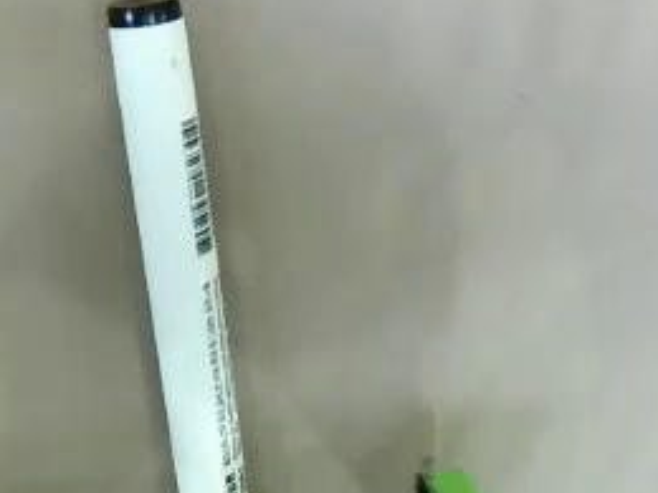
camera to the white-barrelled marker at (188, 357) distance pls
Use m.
Approx. 0.136 metres.
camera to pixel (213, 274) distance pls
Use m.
Approx. 0.132 metres.
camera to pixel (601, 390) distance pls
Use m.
Approx. 0.160 metres.
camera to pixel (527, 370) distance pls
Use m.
Approx. 0.154 metres.
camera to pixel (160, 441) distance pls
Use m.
Approx. 0.146 metres.
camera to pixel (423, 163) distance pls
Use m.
Approx. 0.135 metres.
